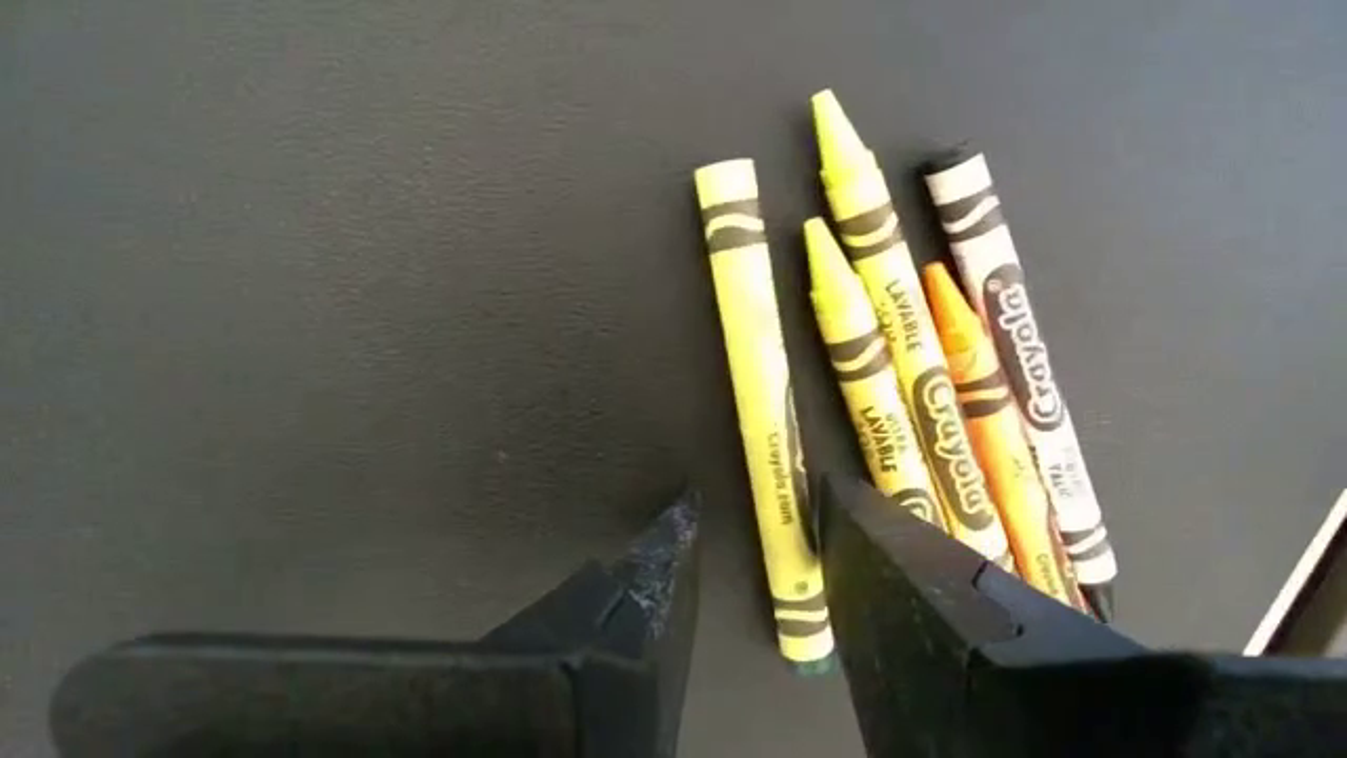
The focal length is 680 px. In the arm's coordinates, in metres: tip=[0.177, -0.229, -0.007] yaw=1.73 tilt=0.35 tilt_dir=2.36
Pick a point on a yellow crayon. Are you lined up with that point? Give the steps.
Yellow crayon: at (760, 422)
Where the gripper would land: (742, 504)
Error right in the picture ≈ 0.000 m
Error up in the picture ≈ 0.014 m
Picture right, in the arm's axes = (cos(yaw), sin(yaw)) = (cos(1.73), sin(1.73)) = (-0.159, 0.987)
Picture up, in the arm's axes = (-sin(yaw), cos(yaw)) = (-0.987, -0.159)
Move = error right × picture right + error up × picture up = 0.000 × (-0.159, 0.987) + 0.014 × (-0.987, -0.159) = (-0.014, -0.002) m
New position = tip + move = (0.177, -0.229) + (-0.014, -0.002) = (0.163, -0.231) m
Length of the move = √((-0.014)² + (-0.002)²) = 0.014 m
Lined up (within 0.02 m)? 0.014 < 0.02, so yes
